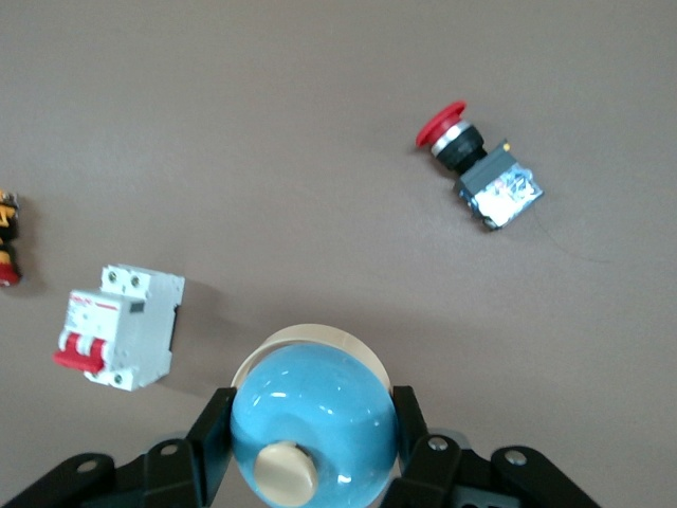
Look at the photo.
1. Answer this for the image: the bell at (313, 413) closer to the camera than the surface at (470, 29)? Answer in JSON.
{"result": true}
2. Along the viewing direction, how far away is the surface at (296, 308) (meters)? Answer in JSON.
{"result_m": 0.288}
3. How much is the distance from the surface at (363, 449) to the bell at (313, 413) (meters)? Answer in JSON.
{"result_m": 0.019}
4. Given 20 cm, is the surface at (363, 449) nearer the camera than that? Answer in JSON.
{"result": true}
